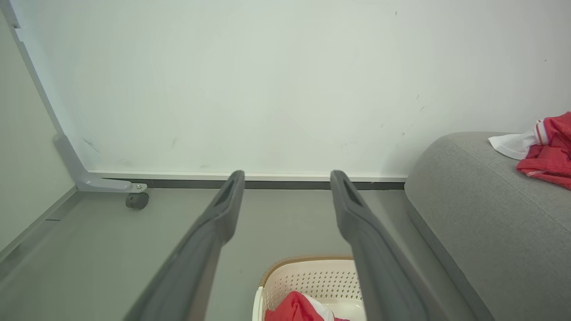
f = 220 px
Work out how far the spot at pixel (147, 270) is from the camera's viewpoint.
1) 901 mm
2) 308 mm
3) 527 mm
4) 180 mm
3
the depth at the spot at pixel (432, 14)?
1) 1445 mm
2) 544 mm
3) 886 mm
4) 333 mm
2
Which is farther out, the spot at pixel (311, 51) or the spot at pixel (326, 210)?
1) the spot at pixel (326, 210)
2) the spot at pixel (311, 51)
1
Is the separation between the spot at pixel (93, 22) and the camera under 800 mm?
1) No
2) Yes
2
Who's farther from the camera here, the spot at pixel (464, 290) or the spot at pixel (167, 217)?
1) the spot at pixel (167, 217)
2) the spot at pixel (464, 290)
1
